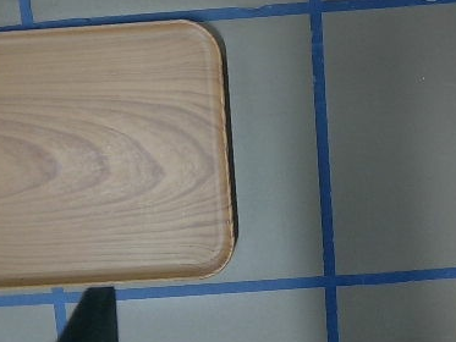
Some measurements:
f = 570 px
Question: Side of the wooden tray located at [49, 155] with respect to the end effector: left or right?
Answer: The answer is left.

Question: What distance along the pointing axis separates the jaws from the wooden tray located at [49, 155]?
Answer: 33.0 cm more.

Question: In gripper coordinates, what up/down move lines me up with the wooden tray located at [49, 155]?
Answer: You'd move 3.2 cm down.

